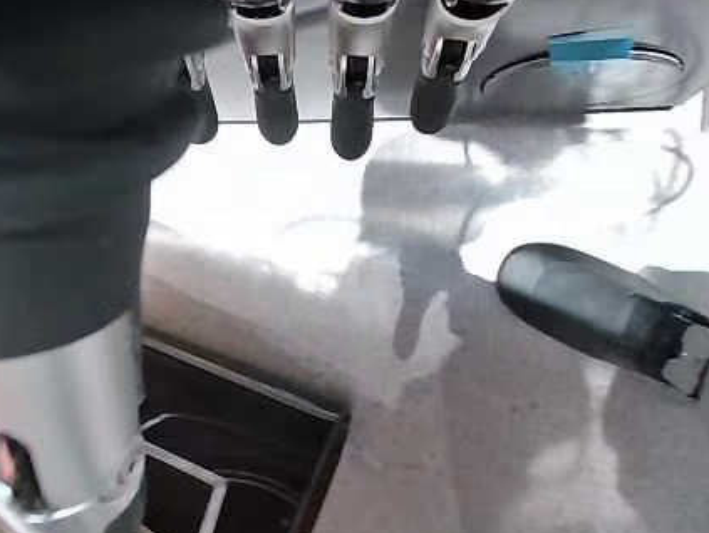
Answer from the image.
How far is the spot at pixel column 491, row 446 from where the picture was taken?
48.8 centimeters
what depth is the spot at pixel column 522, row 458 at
48.5 centimeters
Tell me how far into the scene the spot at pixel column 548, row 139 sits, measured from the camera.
49.7 centimeters
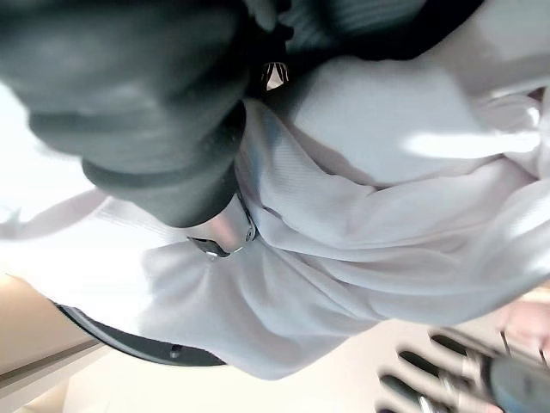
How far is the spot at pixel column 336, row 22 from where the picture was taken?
10.2 centimeters
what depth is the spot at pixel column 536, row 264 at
9.7 centimeters
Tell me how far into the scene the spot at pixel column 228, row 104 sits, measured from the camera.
6.7 centimeters
